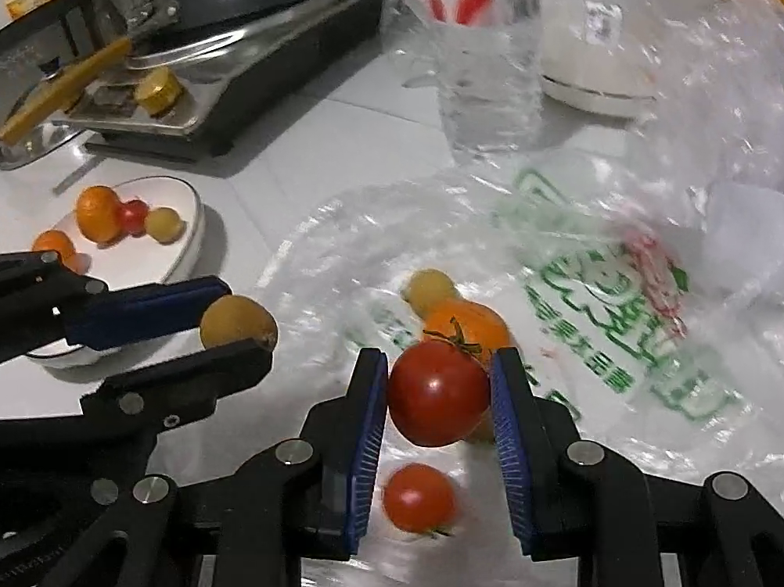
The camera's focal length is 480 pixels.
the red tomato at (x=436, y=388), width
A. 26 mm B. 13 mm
A
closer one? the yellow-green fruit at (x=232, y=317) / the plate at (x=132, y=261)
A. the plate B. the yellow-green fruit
B
